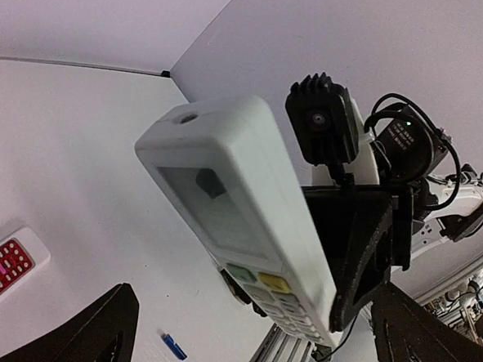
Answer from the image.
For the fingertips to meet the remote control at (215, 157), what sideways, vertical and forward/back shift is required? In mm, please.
8 to the left; 64 up; 11 back
